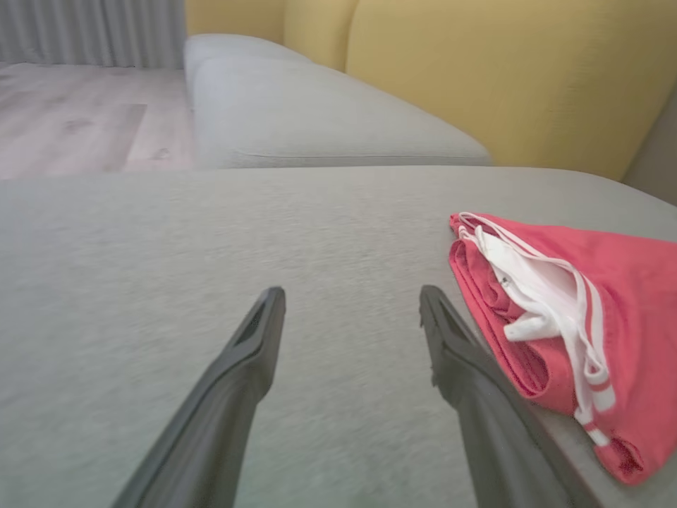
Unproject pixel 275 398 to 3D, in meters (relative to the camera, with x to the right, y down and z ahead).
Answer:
(-0.027, 0.061, 0.144)

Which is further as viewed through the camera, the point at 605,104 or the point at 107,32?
the point at 107,32

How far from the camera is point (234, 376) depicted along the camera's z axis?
0.07 meters

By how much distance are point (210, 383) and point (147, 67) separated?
3.71 m

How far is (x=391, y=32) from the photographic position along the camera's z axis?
115.1 centimetres

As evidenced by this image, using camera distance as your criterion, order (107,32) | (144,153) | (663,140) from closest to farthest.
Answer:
1. (663,140)
2. (144,153)
3. (107,32)

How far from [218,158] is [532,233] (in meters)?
0.49

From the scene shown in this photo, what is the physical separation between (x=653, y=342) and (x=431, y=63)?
0.98 meters

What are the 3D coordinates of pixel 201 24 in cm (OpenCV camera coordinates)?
(-89.3, -149.8, 230.8)

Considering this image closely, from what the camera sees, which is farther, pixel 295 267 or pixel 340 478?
pixel 295 267

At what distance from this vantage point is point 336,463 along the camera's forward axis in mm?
126

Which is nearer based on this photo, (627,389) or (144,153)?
(627,389)

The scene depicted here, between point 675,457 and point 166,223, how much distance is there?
1.039 ft

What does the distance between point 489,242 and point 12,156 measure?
1.64m

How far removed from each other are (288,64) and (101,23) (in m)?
2.60

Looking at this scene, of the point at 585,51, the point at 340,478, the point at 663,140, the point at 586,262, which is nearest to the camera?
the point at 340,478

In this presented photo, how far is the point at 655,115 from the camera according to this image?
27.17 inches

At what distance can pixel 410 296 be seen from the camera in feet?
0.67

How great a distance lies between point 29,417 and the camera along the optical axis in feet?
0.41

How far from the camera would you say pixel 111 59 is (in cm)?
289.4

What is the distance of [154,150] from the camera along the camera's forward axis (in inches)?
55.41

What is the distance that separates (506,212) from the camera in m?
0.32

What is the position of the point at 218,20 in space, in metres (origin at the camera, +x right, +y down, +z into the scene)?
(-0.778, -1.522, 2.310)
